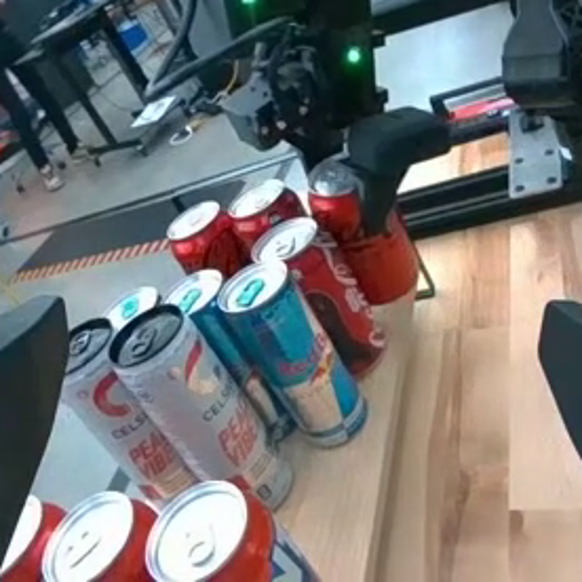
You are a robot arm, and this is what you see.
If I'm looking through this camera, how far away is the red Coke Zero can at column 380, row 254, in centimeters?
53.9

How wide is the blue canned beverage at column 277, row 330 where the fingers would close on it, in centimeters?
4.8

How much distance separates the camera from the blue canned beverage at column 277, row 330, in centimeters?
44.0

